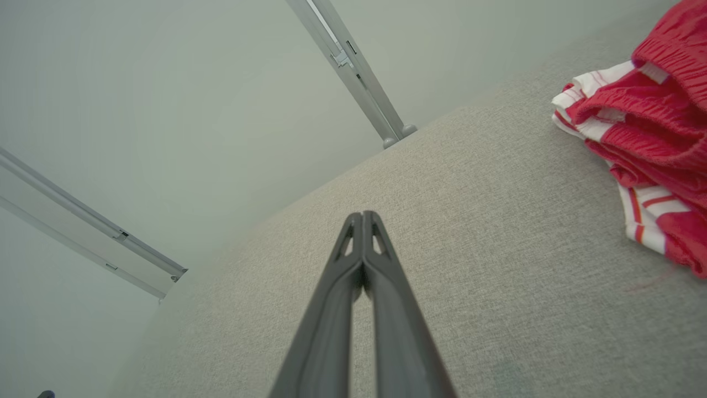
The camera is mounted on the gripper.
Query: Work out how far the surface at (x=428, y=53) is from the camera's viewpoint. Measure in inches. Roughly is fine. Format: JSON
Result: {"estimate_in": 22}
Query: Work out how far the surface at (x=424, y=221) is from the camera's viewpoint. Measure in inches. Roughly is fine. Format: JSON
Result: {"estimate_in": 10}
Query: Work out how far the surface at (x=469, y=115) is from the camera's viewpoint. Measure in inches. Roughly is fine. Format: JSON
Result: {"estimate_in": 14}
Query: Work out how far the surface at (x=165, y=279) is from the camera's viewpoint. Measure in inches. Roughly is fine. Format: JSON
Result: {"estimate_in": 39}
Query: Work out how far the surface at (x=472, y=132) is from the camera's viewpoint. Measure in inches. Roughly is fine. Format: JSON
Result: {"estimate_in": 12}
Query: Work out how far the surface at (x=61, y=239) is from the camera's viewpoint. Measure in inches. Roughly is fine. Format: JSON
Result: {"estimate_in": 31}
